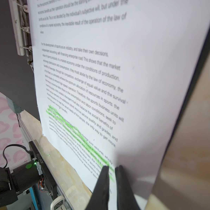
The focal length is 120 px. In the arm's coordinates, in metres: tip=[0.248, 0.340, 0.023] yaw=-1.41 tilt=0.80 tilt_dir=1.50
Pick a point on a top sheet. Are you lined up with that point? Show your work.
Top sheet: pixel (108, 72)
Where the gripper would land, going straight down: (118, 165)
Offset right in the image ≈ -0.007 m
Offset up in the image ≈ 0.072 m
Image right, in the arm's axes = (cos(yaw), sin(yaw)) = (cos(-1.41), sin(-1.41)) = (0.160, -0.987)
Image up, in the arm's axes = (-sin(yaw), cos(yaw)) = (0.987, 0.160)
Move = offset right × image right + offset up × image up = -0.007 × (0.160, -0.987) + 0.072 × (0.987, 0.160) = (0.070, 0.018) m
Target = tip + move = (0.248, 0.340) + (0.070, 0.018) = (0.318, 0.358) m
Distance to move = √(0.070² + 0.018²) = 0.072 m
Lined up (within 0.02 m)? 0.072 ≥ 0.02, so no
